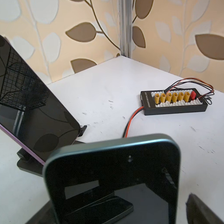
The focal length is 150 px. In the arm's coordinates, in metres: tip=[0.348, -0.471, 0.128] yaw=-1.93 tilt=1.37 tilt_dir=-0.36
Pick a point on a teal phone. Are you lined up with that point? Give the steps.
Teal phone: at (111, 170)
Spot straight below the gripper: (124, 204)
Gap right in the image ≈ -0.006 m
Gap up in the image ≈ 0.001 m
Image right, in the arm's axes = (cos(yaw), sin(yaw)) = (cos(-1.93), sin(-1.93)) = (-0.352, -0.936)
Image up, in the arm's axes = (-sin(yaw), cos(yaw)) = (0.936, -0.352)
Move = gap right × image right + gap up × image up = -0.006 × (-0.352, -0.936) + 0.001 × (0.936, -0.352) = (0.003, 0.005) m
New position = tip + move = (0.348, -0.471) + (0.003, 0.005) = (0.351, -0.466) m
Length of the move = √(0.003² + 0.005²) = 0.006 m
Lined up (within 0.02 m)? 0.006 < 0.02, so yes
